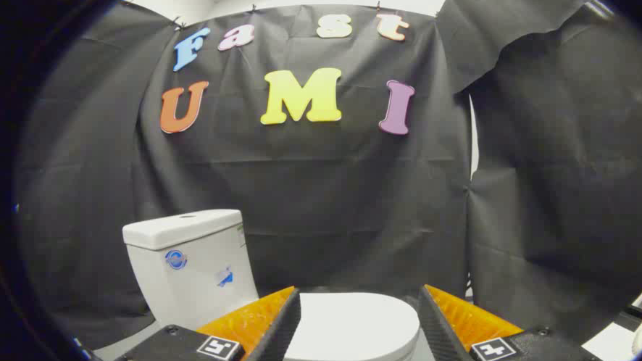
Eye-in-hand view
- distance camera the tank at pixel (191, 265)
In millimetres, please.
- 402 millimetres, roughly.
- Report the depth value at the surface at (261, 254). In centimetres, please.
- It's roughly 114.7 centimetres from the lens.
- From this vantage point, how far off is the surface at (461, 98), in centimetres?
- The camera is 91.7 centimetres from the surface at (461, 98).
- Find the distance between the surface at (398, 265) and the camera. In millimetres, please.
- Close to 1052 millimetres.
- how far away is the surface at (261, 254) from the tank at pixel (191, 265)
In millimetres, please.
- approx 785 millimetres
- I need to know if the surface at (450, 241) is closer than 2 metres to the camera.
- yes
